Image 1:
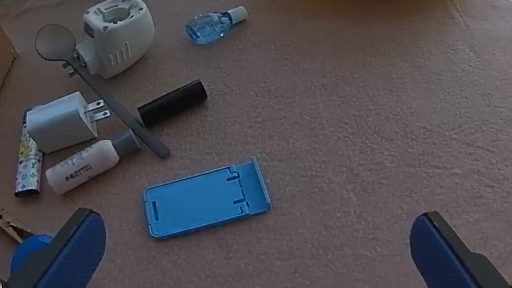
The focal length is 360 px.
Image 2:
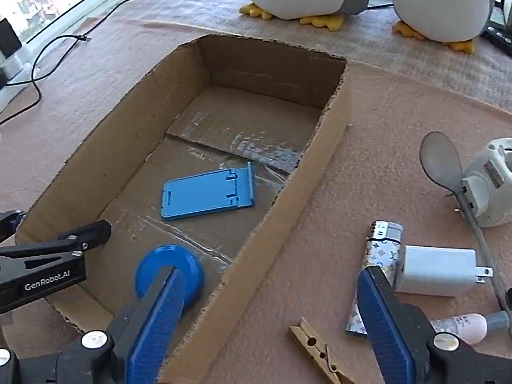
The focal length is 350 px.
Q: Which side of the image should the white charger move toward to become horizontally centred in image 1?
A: right
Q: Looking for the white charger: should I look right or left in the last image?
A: right
